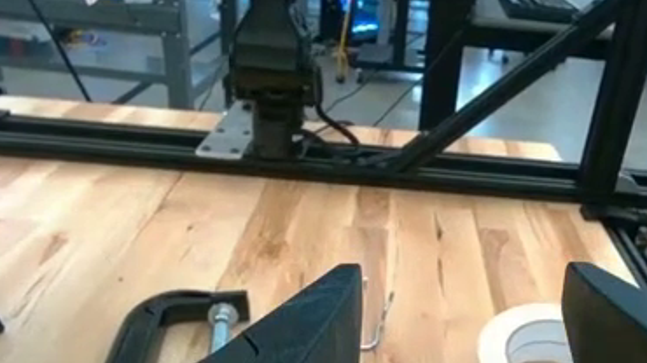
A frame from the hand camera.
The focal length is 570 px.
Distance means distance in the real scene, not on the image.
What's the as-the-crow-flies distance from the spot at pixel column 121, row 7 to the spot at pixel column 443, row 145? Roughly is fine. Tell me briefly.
About 168 centimeters, straight-line.
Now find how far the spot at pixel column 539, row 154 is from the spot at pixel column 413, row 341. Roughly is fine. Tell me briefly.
Just about 40 centimeters.
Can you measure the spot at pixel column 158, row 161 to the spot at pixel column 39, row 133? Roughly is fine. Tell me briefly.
Looks like 15 centimeters.
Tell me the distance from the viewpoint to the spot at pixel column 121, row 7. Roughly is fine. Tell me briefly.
Close to 200 centimeters.
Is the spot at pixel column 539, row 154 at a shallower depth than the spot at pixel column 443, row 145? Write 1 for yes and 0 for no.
0
